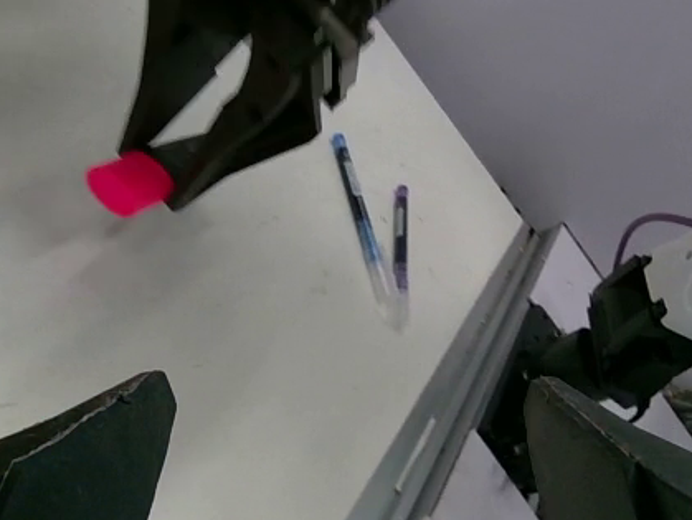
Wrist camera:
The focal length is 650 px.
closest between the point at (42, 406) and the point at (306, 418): point at (42, 406)
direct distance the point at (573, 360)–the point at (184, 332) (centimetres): 31
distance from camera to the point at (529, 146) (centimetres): 74
